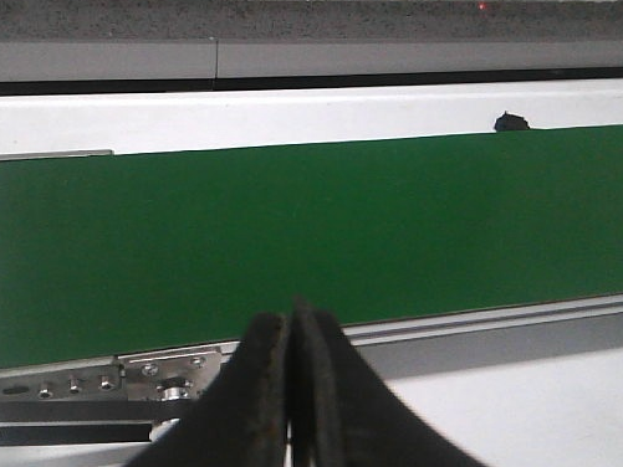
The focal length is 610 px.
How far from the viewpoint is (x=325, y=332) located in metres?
0.106

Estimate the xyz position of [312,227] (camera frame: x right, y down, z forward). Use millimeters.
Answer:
(1, -4, 377)

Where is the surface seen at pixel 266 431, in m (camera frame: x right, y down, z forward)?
(-0.005, 0.023, 0.073)

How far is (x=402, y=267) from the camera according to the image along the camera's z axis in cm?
36.5

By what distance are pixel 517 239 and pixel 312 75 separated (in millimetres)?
279

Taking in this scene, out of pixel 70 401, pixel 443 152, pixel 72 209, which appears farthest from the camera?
pixel 443 152

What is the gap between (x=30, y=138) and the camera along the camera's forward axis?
1.611 ft

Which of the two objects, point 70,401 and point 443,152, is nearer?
point 70,401

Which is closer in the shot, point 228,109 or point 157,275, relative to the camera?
point 157,275

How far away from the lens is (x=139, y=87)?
1.804ft

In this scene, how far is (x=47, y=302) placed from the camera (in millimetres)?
318

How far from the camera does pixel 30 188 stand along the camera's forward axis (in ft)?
1.204

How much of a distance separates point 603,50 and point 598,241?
1.106ft

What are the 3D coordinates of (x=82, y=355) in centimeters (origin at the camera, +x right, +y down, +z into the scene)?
(-11.3, 6.0, 30.1)

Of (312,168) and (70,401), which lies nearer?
(70,401)

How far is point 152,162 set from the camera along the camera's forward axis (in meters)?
0.396

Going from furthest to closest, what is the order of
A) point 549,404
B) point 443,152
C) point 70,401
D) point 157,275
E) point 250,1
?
point 250,1 > point 443,152 > point 549,404 > point 157,275 > point 70,401

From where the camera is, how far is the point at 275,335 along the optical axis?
103 mm

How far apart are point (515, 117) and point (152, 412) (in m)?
0.424

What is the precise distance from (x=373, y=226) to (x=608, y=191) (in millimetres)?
173

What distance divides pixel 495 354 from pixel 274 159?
0.645ft

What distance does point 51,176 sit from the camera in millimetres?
375

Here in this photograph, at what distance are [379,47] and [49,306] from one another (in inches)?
15.35
